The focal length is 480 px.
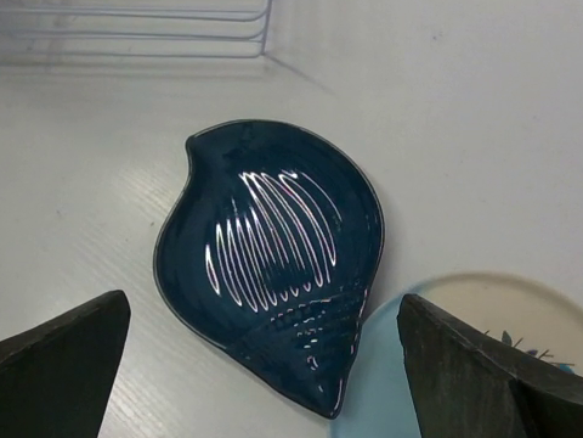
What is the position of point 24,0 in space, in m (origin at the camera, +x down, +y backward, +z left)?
(-0.200, -0.437, 0.245)

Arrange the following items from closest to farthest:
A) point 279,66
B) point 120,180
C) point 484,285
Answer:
point 484,285
point 120,180
point 279,66

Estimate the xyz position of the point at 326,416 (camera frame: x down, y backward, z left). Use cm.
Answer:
(12.4, -29.4, -2.2)

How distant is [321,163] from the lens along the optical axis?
34.2cm

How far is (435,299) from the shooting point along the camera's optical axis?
0.34 metres

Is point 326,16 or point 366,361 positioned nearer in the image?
point 366,361

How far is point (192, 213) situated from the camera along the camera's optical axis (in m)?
0.34

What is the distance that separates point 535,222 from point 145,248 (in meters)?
0.29

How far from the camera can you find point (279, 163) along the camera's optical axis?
34.4cm

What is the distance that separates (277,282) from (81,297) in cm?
15.0

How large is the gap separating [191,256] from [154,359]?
0.261 ft

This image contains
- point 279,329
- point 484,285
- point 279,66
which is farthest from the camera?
point 279,66

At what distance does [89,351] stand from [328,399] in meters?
0.21

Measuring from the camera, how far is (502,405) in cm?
7.8

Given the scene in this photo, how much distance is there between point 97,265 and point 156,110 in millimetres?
136

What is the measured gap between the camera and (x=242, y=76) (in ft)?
1.32

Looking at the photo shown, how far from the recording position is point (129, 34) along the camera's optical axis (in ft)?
1.38

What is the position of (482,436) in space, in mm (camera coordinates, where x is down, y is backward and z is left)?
(40, -86, -35)

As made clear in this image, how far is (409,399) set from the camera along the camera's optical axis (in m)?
0.32

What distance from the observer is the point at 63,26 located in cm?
42.7

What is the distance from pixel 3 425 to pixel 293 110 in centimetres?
33.8

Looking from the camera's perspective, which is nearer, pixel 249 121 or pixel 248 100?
pixel 249 121

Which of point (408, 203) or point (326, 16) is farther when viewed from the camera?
point (326, 16)
